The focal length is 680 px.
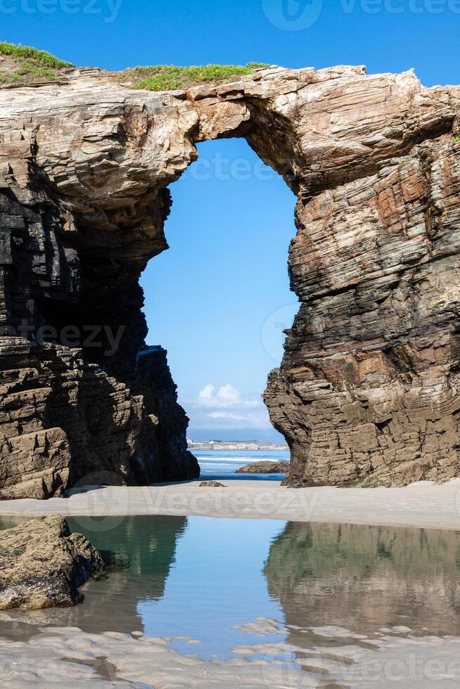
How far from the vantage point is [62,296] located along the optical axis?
108 ft

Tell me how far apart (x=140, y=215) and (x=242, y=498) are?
57.5 feet

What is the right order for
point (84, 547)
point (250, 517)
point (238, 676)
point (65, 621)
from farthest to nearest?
point (250, 517)
point (84, 547)
point (65, 621)
point (238, 676)

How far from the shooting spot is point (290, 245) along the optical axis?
33.1m

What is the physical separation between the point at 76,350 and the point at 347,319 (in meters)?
12.1

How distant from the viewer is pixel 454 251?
27969 mm

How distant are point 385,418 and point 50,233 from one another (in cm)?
1752

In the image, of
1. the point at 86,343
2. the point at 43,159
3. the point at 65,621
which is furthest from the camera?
the point at 86,343

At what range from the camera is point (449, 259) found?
2816cm

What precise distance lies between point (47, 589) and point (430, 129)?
26.6 meters

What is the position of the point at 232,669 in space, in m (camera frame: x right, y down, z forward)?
(0.02, 3.29, 6.87)

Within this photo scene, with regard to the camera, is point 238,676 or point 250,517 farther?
point 250,517

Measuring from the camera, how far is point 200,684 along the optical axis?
6395 millimetres

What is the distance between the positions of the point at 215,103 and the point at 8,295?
13.5m

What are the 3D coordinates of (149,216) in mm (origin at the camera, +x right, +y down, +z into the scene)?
(-4325, -6856, 36469)

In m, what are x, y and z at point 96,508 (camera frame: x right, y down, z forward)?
(-4.28, 5.27, 21.80)

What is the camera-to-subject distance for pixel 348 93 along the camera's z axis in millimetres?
30891

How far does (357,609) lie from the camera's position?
9.46m

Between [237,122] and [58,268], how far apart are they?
11.0 metres

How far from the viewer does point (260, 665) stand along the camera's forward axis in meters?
7.01

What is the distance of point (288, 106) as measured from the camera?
103ft

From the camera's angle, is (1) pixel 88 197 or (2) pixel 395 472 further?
(1) pixel 88 197

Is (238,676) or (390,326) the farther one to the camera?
(390,326)
